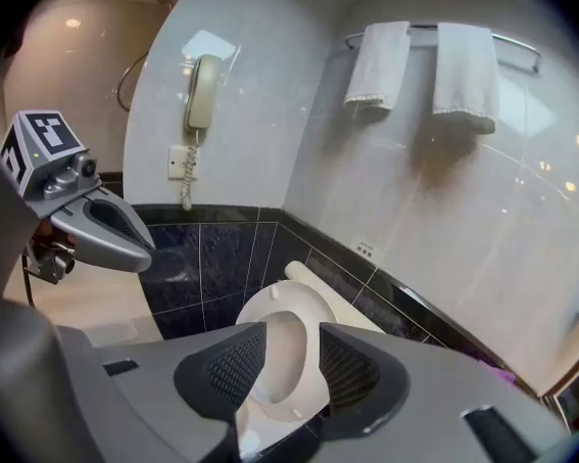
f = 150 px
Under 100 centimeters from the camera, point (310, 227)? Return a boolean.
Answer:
True
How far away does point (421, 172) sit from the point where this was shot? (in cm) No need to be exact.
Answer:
30 centimeters.
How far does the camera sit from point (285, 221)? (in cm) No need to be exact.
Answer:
68 centimeters.
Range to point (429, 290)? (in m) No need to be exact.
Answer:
0.28 meters.
